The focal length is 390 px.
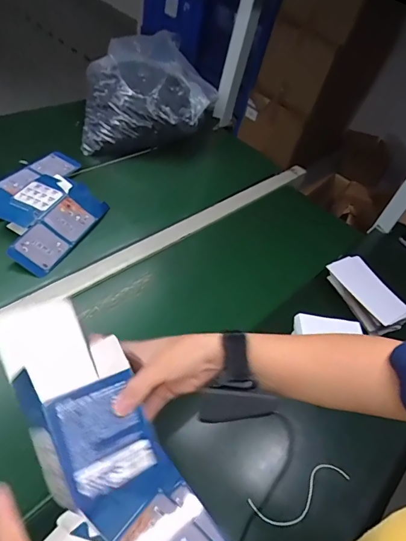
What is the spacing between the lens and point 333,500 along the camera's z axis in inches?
21.78

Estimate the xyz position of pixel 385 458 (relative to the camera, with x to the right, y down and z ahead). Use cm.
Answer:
(25.5, 26.2, 54.4)

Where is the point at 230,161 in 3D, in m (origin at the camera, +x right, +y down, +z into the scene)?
(0.075, -0.299, 1.067)

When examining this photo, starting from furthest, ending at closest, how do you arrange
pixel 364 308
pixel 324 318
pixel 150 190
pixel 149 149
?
pixel 150 190, pixel 149 149, pixel 364 308, pixel 324 318

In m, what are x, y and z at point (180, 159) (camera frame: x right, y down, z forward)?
(-0.059, -0.291, 1.022)

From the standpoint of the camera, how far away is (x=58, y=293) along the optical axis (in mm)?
664

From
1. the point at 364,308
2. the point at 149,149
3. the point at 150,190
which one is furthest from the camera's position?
the point at 150,190

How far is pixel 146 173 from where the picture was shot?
1032 mm

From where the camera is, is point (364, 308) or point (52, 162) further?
point (52, 162)

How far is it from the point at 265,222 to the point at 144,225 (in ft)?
1.405

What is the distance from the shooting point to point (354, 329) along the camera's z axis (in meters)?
0.650

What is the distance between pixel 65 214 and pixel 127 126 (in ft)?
0.941

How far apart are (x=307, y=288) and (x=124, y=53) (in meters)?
0.745

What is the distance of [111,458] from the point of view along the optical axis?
336 mm

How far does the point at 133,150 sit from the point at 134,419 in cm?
76.1

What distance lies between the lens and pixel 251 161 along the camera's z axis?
107.0 centimetres

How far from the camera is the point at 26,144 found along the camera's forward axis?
85.3cm

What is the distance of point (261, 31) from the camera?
1865mm

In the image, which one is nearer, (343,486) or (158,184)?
(343,486)

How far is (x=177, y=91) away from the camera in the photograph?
976 mm

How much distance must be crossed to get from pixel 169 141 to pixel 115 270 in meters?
0.403

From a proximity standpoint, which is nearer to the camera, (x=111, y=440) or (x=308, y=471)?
(x=111, y=440)

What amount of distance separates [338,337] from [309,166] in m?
2.160
